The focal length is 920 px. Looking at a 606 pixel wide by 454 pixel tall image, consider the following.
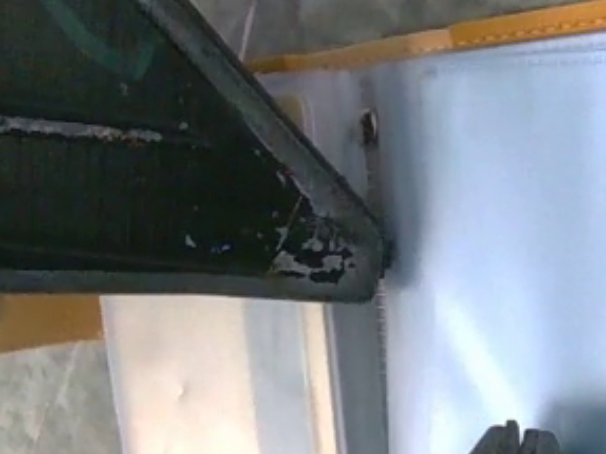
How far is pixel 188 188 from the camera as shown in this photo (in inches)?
6.04

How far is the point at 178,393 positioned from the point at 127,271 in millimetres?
57

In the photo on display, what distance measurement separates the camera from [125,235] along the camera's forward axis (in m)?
0.154

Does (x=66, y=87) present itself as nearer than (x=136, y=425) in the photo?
Yes

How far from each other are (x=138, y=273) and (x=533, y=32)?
0.234ft

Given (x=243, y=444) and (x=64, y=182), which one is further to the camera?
(x=243, y=444)

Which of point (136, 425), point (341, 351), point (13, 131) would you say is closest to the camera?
point (13, 131)

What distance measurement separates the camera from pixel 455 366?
0.524 ft

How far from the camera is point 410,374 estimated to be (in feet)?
0.552

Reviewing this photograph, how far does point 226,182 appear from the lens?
6.07 inches

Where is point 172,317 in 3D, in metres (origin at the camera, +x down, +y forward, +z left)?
(0.019, 0.200, 0.025)

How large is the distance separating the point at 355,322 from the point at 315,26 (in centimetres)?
5.7

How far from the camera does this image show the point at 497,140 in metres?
0.148

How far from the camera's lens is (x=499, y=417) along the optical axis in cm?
15.2

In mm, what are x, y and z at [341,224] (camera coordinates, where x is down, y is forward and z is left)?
(0, 158, -7)

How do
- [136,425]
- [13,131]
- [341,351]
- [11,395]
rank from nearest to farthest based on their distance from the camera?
[13,131], [341,351], [136,425], [11,395]

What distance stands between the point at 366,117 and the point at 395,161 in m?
0.010

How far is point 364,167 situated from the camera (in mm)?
172

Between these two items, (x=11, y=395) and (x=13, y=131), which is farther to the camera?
(x=11, y=395)

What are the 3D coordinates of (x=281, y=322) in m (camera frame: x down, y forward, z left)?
(0.018, 0.179, 0.003)

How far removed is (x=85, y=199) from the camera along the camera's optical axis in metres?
0.151

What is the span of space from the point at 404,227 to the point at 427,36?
3.3cm
